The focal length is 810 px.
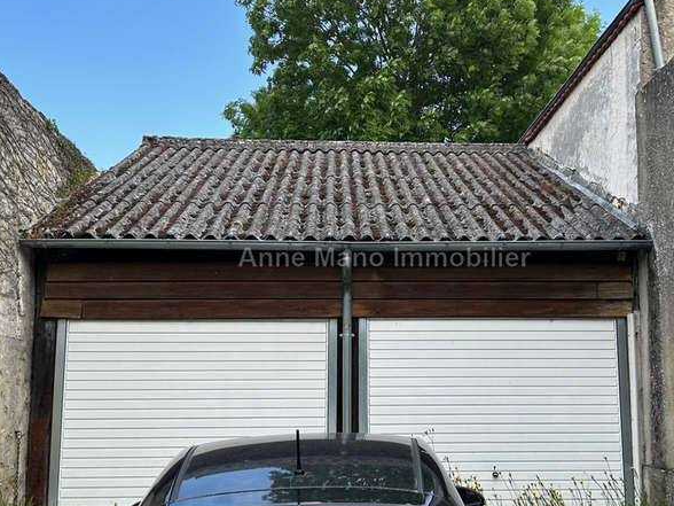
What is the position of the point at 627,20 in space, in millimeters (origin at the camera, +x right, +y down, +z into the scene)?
(3407, -2727, 9301)

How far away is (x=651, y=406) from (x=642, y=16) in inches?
170

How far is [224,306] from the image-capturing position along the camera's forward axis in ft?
28.4

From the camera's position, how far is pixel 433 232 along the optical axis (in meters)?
8.62

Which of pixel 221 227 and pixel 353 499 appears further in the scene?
pixel 221 227

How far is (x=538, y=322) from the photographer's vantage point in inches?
344

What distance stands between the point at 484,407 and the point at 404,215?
2.38 meters

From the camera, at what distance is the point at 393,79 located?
20821 mm

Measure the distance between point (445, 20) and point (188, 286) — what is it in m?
14.4

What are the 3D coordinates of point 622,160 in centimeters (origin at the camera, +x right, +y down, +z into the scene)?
(336, -109, 931)

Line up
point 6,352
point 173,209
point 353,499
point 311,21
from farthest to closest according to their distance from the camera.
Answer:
point 311,21
point 173,209
point 6,352
point 353,499

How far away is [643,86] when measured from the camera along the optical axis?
8772 mm

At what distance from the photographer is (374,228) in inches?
341

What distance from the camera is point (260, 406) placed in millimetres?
8555

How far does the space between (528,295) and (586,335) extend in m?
0.79

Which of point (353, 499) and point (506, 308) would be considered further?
point (506, 308)

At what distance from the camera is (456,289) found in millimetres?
8715

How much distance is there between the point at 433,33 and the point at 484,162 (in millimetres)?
9442

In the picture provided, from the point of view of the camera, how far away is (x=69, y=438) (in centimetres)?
854

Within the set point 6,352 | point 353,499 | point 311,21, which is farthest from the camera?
point 311,21

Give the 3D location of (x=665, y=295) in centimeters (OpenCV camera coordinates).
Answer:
(333, 43, 802)

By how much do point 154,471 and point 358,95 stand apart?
1371 cm
